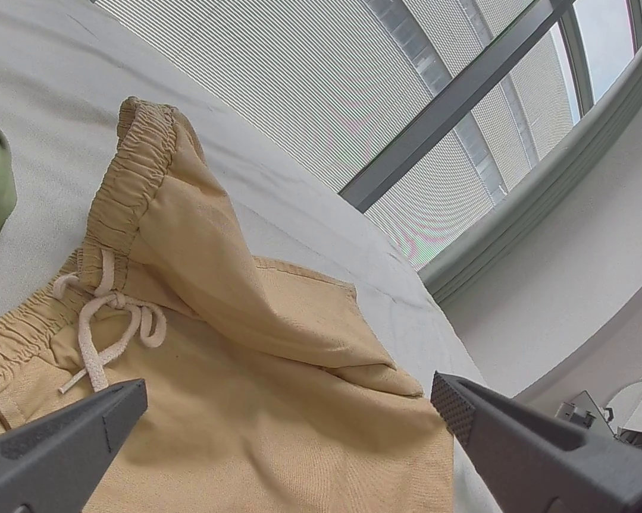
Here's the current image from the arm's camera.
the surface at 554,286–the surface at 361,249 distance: 160.2 cm.
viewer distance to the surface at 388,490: 27.5 cm.
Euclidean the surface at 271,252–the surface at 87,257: 28.1 cm.
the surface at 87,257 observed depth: 15.2 cm.
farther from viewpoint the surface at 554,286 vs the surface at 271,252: The surface at 554,286.
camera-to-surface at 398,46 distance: 113.2 cm.
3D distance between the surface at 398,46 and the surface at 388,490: 143.8 cm.
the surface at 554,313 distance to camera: 166.5 cm.
